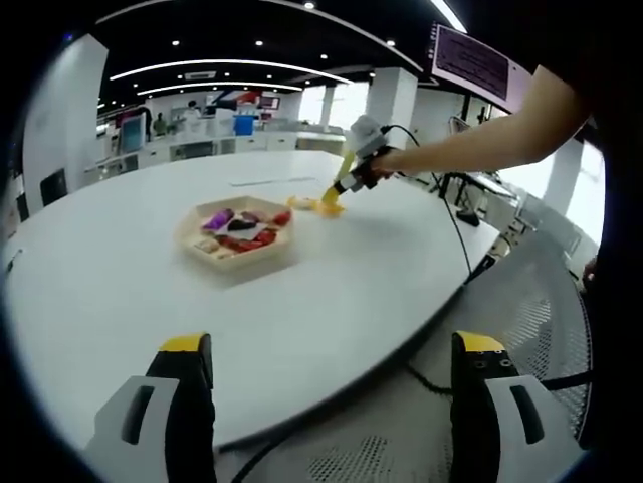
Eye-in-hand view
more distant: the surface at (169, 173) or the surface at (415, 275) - the surface at (169, 173)
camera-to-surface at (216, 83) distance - 160 inches
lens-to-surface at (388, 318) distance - 9 inches
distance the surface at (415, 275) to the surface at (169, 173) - 36 inches
